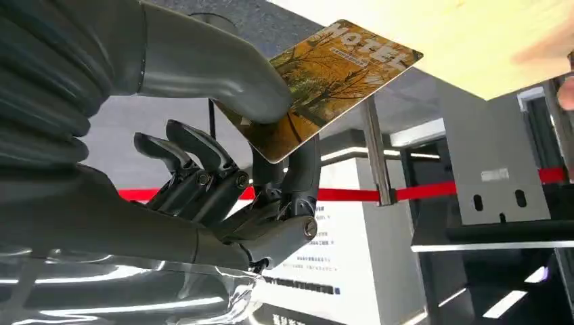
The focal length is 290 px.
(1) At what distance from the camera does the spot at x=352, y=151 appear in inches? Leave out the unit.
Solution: 127.9
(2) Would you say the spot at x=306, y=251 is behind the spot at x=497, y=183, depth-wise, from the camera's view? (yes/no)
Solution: Yes.
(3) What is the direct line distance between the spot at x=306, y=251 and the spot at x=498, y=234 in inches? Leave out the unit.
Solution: 116.7
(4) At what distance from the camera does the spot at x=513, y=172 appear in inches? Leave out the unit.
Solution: 32.6
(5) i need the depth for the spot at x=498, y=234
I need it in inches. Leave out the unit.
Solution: 32.0
